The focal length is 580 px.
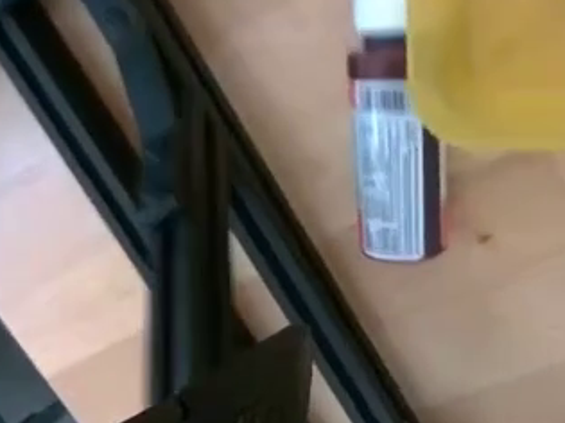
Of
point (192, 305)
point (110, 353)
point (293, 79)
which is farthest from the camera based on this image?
point (110, 353)

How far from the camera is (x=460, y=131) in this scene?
0.197 meters

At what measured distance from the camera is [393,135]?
7.98 inches

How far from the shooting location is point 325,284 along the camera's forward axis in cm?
25.9

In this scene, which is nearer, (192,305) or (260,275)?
(192,305)

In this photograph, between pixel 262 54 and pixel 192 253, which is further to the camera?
pixel 262 54

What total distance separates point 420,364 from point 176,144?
0.144m

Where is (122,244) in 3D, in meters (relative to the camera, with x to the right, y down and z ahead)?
(-0.071, 0.016, 0.281)

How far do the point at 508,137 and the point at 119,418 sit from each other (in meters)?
0.269

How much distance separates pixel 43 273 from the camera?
1.087ft

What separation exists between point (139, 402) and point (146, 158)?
16.2cm

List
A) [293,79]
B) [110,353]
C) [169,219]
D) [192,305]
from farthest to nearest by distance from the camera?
[110,353]
[293,79]
[169,219]
[192,305]

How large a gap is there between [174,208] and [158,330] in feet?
0.144

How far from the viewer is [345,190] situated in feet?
0.821

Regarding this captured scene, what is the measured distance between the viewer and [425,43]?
192mm

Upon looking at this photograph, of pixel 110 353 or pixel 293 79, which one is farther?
pixel 110 353

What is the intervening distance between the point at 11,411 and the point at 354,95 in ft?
5.217

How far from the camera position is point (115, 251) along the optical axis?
0.307m

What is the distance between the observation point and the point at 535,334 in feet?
0.770

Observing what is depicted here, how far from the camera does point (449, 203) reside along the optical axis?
23.3 cm

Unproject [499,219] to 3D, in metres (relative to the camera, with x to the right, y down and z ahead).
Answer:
(0.088, 0.003, 0.227)

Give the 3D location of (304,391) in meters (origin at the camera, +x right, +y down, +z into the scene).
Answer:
(0.004, 0.030, 0.096)

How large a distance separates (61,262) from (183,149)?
0.132 meters
